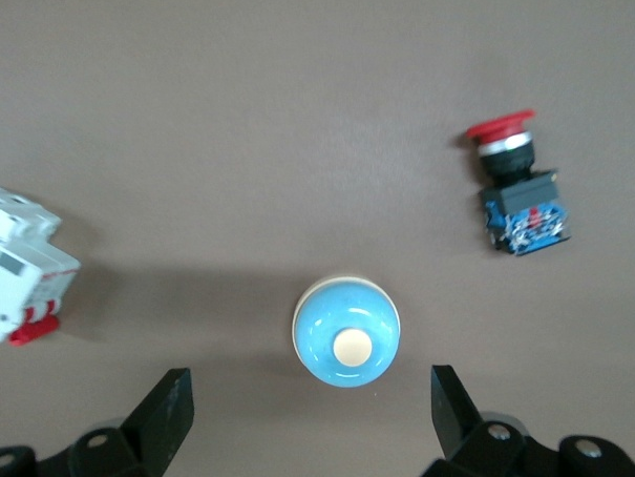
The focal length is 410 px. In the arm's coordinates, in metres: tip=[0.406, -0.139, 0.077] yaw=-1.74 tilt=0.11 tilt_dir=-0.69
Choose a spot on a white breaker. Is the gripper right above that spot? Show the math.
White breaker: pixel (38, 272)
Spot straight below the gripper: (311, 337)
Gap right in the image ~ -0.137 m
Gap up in the image ~ 0.037 m
Image right, in the arm's axes = (cos(yaw), sin(yaw)) = (cos(-1.74), sin(-1.74)) = (-0.168, -0.986)
Image up, in the arm's axes = (-sin(yaw), cos(yaw)) = (0.986, -0.168)
Move = gap right * image right + gap up * image up = -0.137 * (-0.168, -0.986) + 0.037 * (0.986, -0.168) = (0.059, 0.129) m
Goal = tip + move = (0.406, -0.139) + (0.059, 0.129) = (0.465, -0.010) m
Distance to move = sqrt(0.059**2 + 0.129**2) = 0.142 m
Lined up (within 0.02 m)? 0.142 >= 0.02, so no
